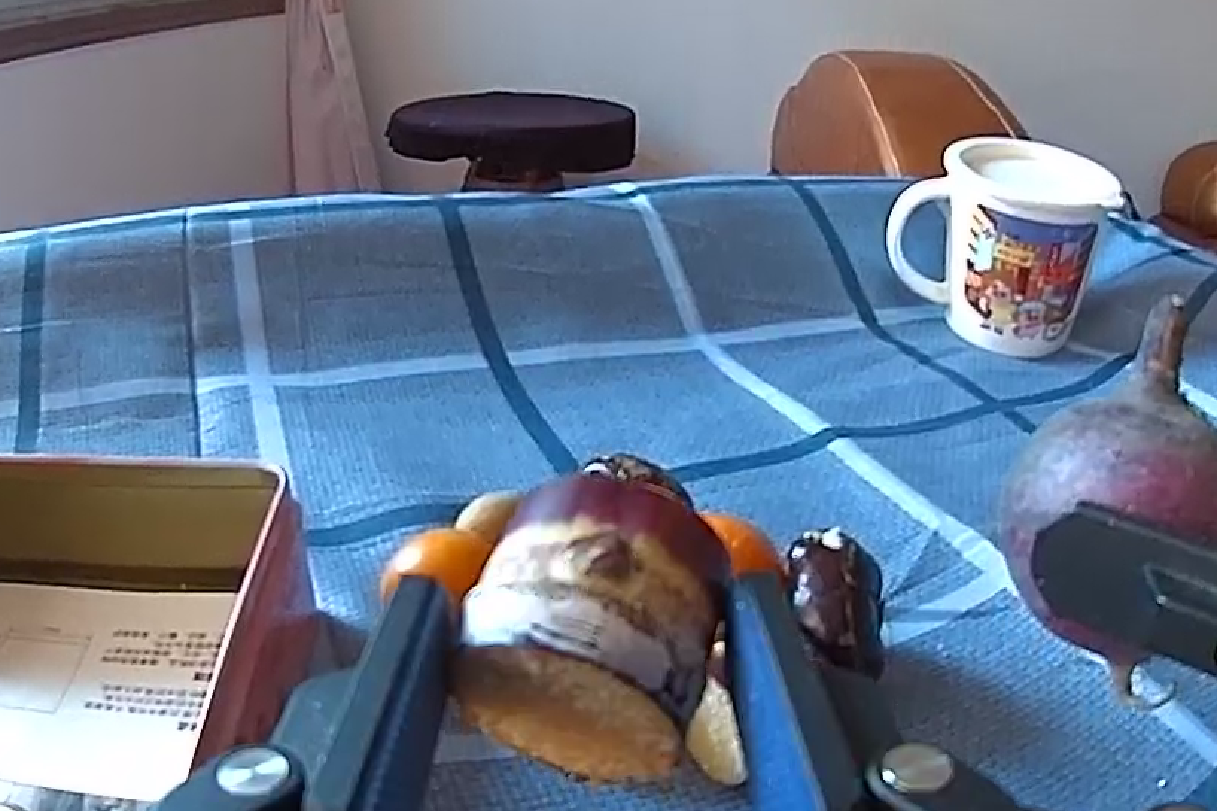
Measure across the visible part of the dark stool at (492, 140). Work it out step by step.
Real size ≈ 58.2 cm
Opposite edges: (386, 136), (633, 146)
Size in the image = sqrt((633 - 386)^2 + (146 - 136)^2) = 247 px
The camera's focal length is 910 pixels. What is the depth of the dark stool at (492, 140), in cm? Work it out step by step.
Distance = focal length * real size / size in the image = 910 * 58.2 / 247 = 214.4 cm
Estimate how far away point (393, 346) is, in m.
0.396
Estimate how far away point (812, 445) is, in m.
0.351
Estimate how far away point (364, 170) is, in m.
2.436
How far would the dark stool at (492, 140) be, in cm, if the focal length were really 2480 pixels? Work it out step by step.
Distance = focal length * real size / size in the image = 2480 * 58.2 / 247 = 584.4 cm
